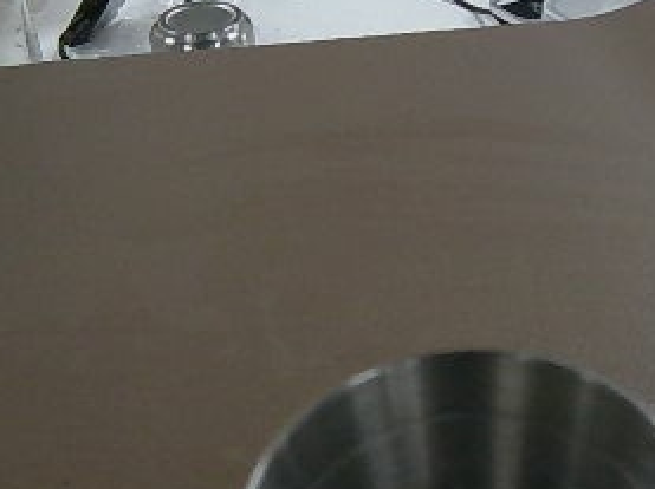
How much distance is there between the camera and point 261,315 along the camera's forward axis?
324 mm

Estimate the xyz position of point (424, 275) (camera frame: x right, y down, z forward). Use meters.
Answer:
(0.029, 0.009, 0.333)

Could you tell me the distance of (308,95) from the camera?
0.430 metres

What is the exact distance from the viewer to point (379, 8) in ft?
2.472

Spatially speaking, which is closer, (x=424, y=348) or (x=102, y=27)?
(x=424, y=348)

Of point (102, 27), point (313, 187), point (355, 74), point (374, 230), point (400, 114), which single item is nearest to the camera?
point (374, 230)

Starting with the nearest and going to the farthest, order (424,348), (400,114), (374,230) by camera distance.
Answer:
(424,348) < (374,230) < (400,114)

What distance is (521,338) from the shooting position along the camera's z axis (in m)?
0.307

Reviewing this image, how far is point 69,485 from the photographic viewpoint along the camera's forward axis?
0.278 metres

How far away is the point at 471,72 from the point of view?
0.438 meters

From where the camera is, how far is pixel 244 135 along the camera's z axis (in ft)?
1.338

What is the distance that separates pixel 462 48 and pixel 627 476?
13.31 inches

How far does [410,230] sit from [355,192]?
0.029 metres

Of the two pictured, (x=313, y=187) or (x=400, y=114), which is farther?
(x=400, y=114)

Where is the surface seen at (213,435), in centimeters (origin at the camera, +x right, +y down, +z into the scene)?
(-2.8, 4.8, 28.6)

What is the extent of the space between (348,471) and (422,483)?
14mm

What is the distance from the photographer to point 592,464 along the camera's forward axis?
0.141m

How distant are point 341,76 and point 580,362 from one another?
0.187 m

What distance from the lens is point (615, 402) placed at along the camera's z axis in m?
0.132

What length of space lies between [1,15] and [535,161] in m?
0.269

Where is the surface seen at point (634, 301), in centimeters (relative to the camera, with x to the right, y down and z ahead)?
(8.9, 1.7, 31.5)

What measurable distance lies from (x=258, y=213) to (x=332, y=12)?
41.3cm

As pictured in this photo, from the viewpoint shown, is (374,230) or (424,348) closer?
(424,348)
